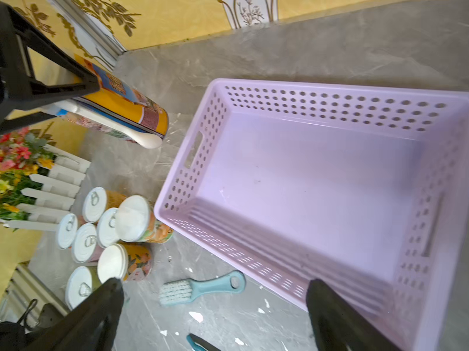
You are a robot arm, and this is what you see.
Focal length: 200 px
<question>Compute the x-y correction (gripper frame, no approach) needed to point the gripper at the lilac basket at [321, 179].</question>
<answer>17.2 cm right, 5.5 cm down</answer>
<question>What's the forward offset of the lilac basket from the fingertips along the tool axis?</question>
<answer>21.4 cm</answer>
